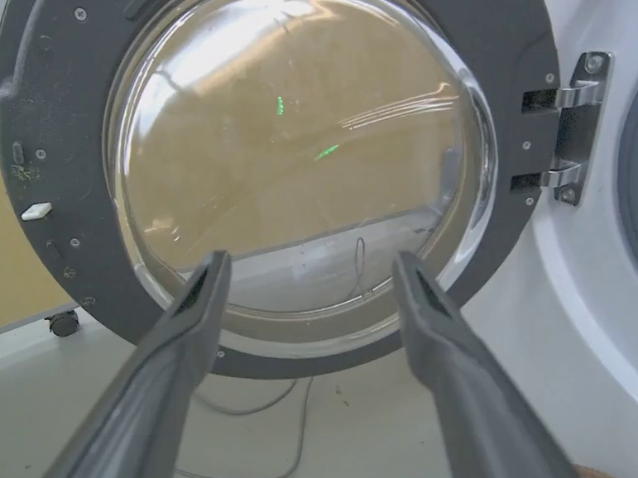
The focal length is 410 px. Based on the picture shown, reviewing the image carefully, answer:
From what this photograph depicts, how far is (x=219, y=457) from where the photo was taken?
632 mm

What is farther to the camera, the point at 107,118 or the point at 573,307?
the point at 573,307

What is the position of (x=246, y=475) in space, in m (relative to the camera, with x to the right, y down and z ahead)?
(-0.111, 0.360, 0.605)

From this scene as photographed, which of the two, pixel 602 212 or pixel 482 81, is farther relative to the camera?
pixel 602 212

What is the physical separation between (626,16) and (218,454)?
0.73 metres

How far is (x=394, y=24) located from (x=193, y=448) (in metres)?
0.66

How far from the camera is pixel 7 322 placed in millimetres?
844

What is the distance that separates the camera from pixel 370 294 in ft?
1.18

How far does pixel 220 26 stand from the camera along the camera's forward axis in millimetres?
273

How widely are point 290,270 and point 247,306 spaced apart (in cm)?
4.9

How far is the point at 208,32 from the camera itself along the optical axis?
0.897 ft

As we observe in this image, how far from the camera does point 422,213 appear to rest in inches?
13.34

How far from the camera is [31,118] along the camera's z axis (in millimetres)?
282

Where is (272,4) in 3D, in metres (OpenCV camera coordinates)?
(-0.031, -0.158, 0.272)

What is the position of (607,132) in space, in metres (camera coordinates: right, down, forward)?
(0.257, -0.095, 0.364)

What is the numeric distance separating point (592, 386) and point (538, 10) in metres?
0.37

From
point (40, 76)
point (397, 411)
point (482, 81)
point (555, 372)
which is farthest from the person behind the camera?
point (397, 411)

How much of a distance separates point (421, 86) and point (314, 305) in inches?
7.77

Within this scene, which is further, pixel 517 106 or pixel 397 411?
pixel 397 411

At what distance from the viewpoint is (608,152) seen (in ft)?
1.21

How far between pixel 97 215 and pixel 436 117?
0.914 feet

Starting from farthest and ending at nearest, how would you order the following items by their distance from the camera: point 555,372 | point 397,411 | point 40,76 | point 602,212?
1. point 397,411
2. point 555,372
3. point 602,212
4. point 40,76

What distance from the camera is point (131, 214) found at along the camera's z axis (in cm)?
31.1
